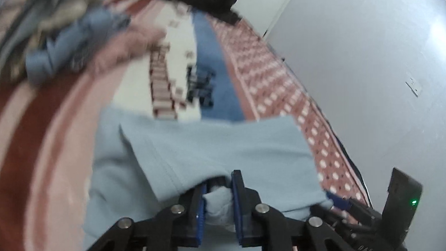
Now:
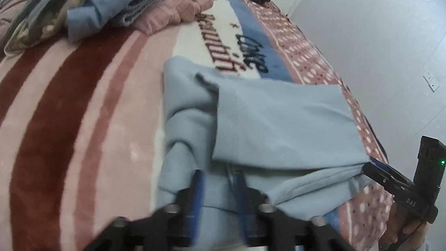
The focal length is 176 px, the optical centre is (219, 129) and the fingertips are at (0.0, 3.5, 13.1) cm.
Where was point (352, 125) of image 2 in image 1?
[306, 160]
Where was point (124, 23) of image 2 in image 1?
[73, 68]
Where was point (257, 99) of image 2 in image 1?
[173, 148]
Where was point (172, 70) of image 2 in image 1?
[101, 121]
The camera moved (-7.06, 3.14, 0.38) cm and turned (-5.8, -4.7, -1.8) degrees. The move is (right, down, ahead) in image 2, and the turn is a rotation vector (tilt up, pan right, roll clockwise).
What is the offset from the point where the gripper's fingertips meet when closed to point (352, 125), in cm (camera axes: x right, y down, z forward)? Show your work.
Match in image 1: (306, 160)
Lens distortion: too large to triangulate
Estimated depth ≈ 21.6 cm
Right of the camera ≈ 20.9 cm
Down from the camera ≈ -0.6 cm
From the fingertips = (right, down, depth) − fingertips = (20.9, -0.6, 21.6) − (0.0, 3.5, 13.1) = (20.9, -4.1, 8.5) cm
Between the fingers? no
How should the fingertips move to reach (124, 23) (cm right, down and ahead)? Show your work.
Match in image 1: (73, 68)
Lens distortion: too large to triangulate
Estimated depth ≈ 20.0 cm
Right of the camera ≈ -14.3 cm
Down from the camera ≈ -16.0 cm
From the fingertips = (right, down, depth) − fingertips = (-14.3, -16.0, 20.0) − (0.0, 3.5, 13.1) = (-14.3, -19.5, 6.9) cm
Between the fingers? no
